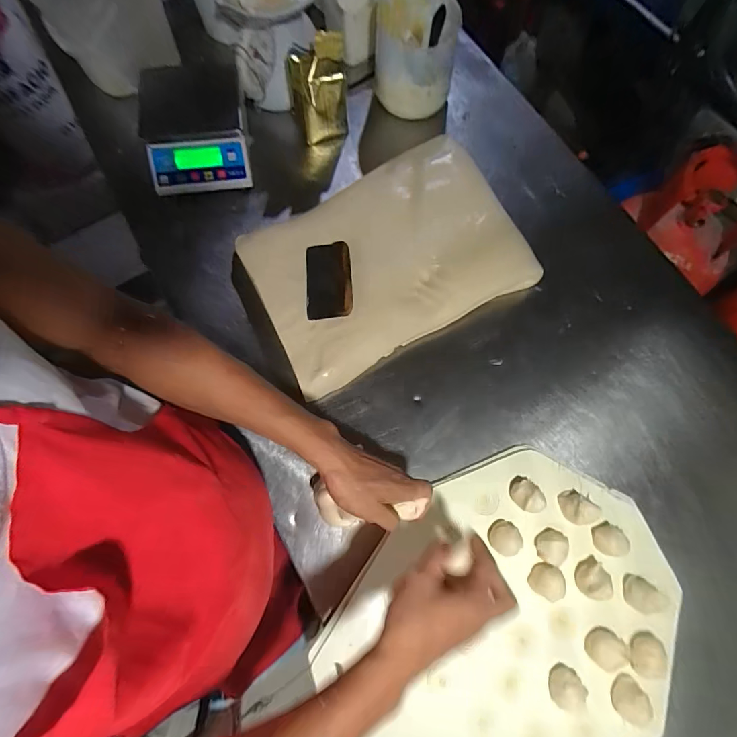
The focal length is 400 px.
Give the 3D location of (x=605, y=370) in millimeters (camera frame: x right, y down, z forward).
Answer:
(414, 6, 687)

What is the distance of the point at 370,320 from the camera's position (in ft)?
2.22

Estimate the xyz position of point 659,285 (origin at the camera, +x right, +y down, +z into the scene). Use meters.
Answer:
(0.525, -0.146, 0.717)

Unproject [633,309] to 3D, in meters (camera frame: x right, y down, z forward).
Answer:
(0.479, -0.104, 0.718)

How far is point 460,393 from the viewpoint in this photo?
2.195 ft

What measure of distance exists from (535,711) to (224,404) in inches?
21.87

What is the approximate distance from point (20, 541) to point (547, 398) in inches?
26.60

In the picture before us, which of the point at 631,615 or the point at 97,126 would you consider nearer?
the point at 631,615

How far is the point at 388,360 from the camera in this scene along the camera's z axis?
68.2 cm

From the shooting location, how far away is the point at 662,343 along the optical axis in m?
0.69

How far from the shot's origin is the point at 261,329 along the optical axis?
733 millimetres

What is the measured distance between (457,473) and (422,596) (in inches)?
10.69

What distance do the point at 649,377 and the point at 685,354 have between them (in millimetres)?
77

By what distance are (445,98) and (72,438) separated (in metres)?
0.90

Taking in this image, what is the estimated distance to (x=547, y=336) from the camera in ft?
2.34

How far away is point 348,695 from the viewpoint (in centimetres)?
31.4

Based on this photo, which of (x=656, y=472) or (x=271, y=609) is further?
(x=656, y=472)

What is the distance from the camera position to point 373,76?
2.949 ft

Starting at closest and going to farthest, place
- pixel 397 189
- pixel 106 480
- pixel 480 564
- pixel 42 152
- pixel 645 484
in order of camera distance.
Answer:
1. pixel 106 480
2. pixel 480 564
3. pixel 645 484
4. pixel 397 189
5. pixel 42 152

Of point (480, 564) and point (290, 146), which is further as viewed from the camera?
point (290, 146)

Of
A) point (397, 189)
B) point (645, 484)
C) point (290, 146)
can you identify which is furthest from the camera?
point (290, 146)

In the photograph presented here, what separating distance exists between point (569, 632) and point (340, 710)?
0.38 m

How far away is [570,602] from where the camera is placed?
54.2cm
